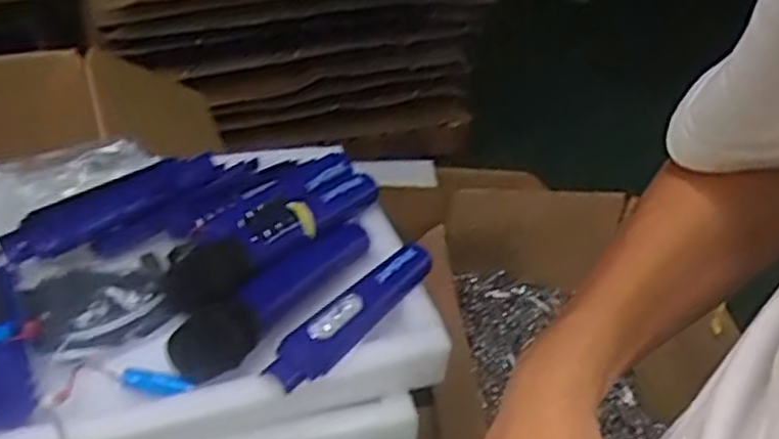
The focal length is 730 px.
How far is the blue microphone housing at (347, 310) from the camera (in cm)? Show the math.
Edges: (274, 378), (431, 258)
True span ≈ 14.4 cm
Span in pixels = √((431 - 274)² + (378 - 258)²) = 198 px
Distance from the camera = focal length × true span / span in pixels = 730 × 14.4 / 198 = 53.1 cm
